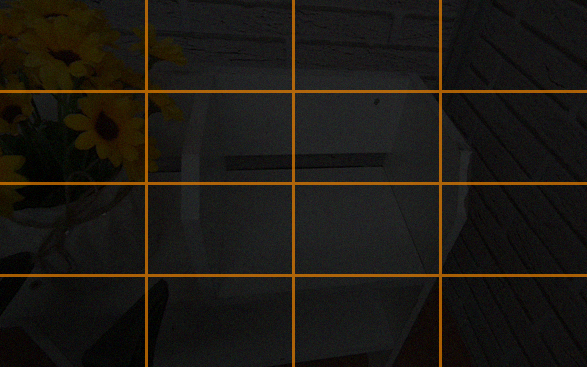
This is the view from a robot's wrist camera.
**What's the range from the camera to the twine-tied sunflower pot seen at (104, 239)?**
about 0.264 meters

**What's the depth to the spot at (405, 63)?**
about 0.588 meters

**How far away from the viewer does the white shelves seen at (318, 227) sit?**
about 0.339 meters

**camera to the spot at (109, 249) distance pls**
about 0.272 meters

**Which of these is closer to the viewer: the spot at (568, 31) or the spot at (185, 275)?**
the spot at (185, 275)

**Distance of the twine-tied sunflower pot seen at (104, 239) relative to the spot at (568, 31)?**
about 0.497 meters

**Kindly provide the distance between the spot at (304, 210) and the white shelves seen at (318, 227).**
about 0.025 meters

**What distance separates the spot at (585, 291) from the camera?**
about 0.343 meters

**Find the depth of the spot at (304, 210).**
about 0.355 meters

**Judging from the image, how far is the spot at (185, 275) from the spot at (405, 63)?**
about 0.482 meters

